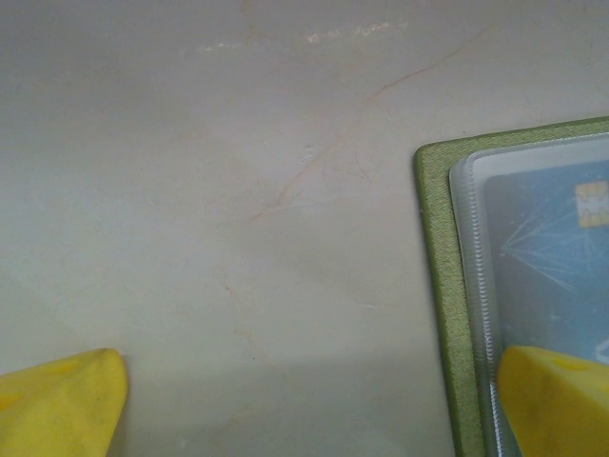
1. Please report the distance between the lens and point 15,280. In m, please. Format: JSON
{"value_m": 0.094}
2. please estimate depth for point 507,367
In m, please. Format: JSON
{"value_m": 0.089}
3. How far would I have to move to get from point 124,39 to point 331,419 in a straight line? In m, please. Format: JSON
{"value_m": 0.111}
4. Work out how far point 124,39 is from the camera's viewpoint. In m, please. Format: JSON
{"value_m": 0.095}
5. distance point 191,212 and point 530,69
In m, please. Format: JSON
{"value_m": 0.097}
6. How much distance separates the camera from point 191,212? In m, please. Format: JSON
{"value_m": 0.095}
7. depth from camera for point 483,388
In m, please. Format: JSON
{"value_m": 0.095}
